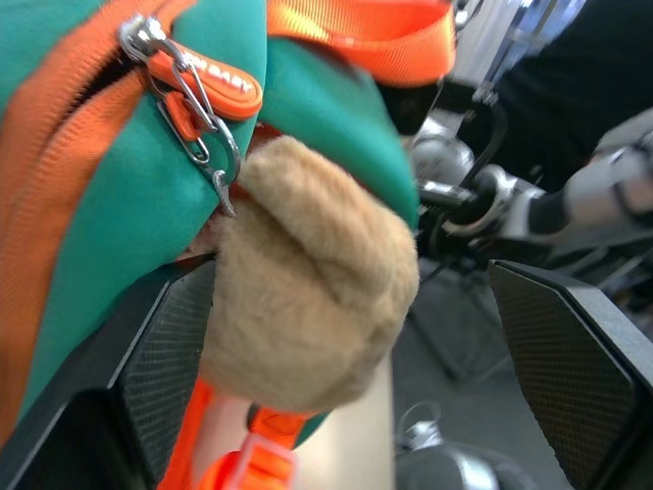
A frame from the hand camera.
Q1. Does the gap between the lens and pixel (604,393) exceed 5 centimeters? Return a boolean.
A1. true

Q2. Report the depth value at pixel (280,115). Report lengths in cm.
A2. It's 10.5 centimeters away.

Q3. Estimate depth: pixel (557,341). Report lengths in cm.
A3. That's 7.4 centimeters.

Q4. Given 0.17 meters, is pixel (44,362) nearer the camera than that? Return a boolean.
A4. true

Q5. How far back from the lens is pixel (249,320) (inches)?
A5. I'd estimate 3.8 inches.

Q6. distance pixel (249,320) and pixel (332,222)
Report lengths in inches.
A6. 1.2 inches or so.

